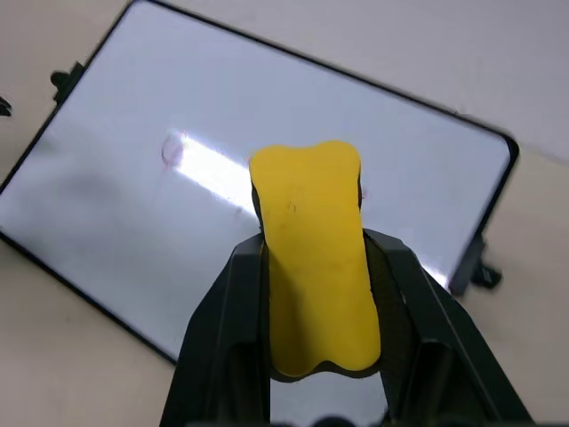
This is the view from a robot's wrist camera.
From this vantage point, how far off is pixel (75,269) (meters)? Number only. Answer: 0.212
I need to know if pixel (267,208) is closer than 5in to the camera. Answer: Yes
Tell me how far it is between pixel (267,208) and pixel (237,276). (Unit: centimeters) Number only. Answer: 2.6
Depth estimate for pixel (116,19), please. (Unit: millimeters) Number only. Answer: 258
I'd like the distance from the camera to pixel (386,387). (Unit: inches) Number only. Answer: 3.0
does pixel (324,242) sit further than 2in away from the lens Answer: Yes
